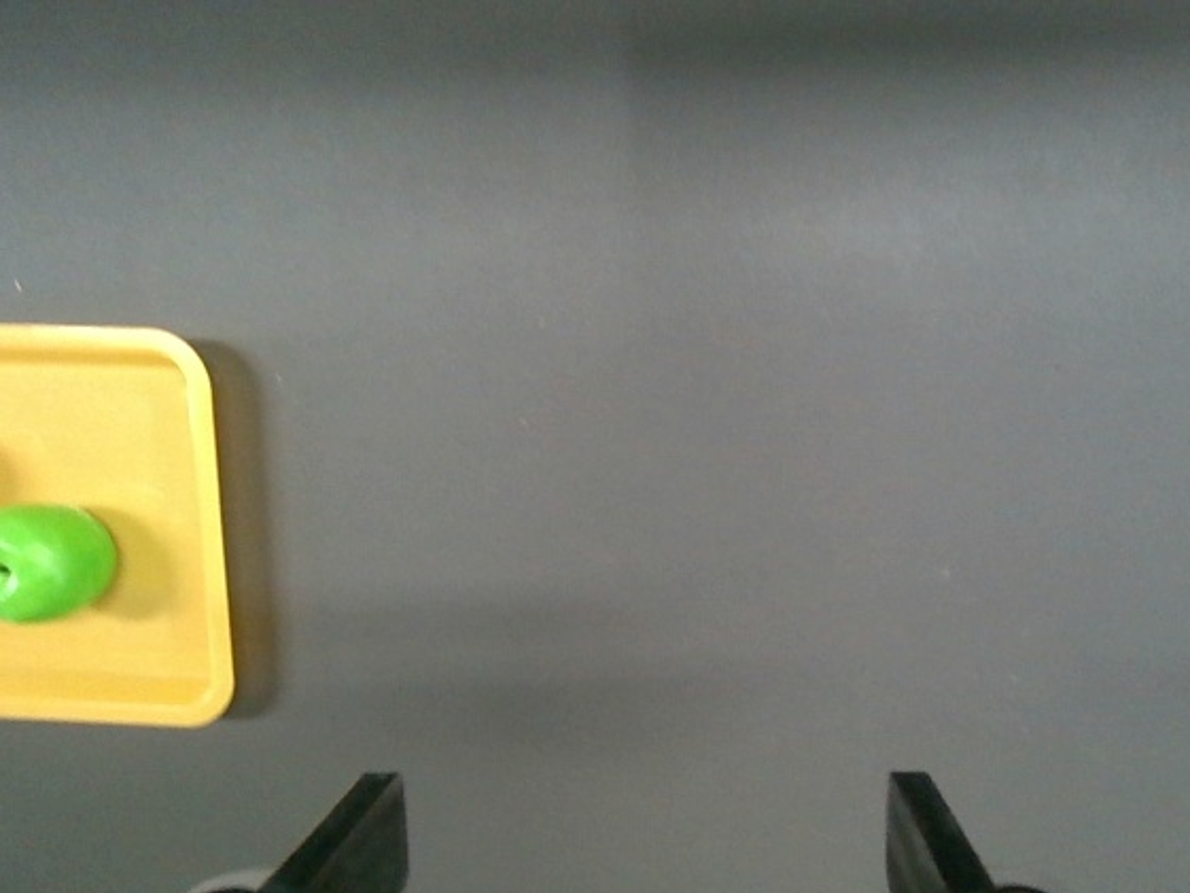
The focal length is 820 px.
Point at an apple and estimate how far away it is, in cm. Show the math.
Position in the image: (45, 563)
Edge pixels: (59, 505), (59, 616)
Size in pixels = 616 - 505 = 111 px
Real size ~ 7.2 cm
Depth = focal length * real size / size in pixels = 820 * 7.2 / 111 = 53.2 cm
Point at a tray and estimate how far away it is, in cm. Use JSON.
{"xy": [130, 423], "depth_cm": 54.8}
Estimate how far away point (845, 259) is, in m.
0.506
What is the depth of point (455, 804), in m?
0.587
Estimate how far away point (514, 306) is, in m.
0.521
